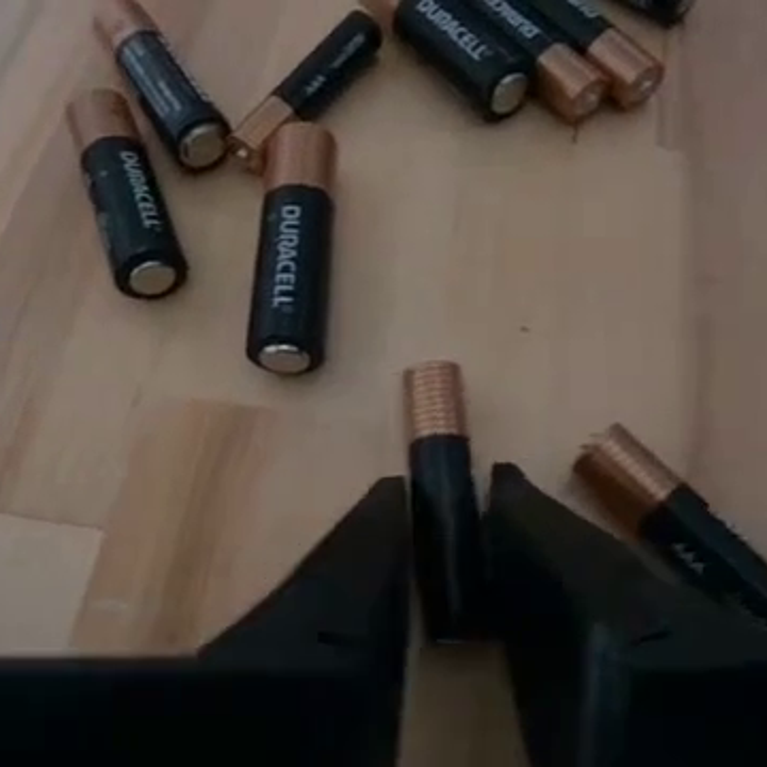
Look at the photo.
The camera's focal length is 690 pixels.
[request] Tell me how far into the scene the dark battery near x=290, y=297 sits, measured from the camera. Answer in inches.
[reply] Around 4.2 in.
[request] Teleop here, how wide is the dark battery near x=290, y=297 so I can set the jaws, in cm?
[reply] I'd put it at 1.2 cm.
